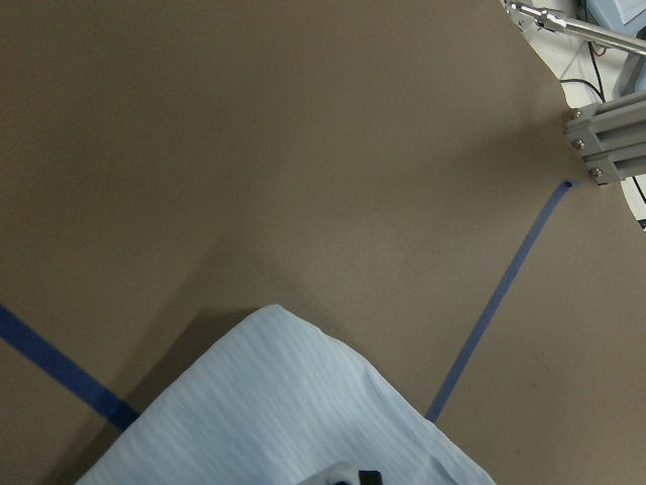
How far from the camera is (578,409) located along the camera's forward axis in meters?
0.387

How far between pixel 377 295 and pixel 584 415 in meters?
0.234

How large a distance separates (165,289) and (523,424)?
0.281m

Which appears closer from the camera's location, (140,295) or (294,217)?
(140,295)

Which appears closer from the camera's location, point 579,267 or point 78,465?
point 78,465

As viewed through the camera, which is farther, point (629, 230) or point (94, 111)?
point (629, 230)

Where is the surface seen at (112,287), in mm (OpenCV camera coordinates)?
(-99, 20, 221)

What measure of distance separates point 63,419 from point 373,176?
0.215 m

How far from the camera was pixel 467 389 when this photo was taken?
32.8 cm

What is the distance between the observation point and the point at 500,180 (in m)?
0.362

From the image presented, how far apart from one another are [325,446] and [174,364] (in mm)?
90

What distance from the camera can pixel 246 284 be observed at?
0.255 m

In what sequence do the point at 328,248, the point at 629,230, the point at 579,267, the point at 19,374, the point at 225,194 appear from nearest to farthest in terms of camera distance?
the point at 19,374, the point at 225,194, the point at 328,248, the point at 579,267, the point at 629,230

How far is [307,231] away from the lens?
0.276m

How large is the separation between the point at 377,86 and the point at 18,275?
232 mm

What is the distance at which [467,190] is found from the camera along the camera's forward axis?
0.344 m

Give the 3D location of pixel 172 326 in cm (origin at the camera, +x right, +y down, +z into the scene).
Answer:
(-7.5, 4.0, 23.3)

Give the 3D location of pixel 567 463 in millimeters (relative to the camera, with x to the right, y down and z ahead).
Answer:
(195, 174, 373)

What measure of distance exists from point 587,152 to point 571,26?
24.0 centimetres

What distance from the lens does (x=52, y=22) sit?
219mm

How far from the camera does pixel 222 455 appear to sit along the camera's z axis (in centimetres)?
22.3

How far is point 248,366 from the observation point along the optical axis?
0.768ft

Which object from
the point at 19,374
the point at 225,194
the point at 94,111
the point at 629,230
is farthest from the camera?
the point at 629,230
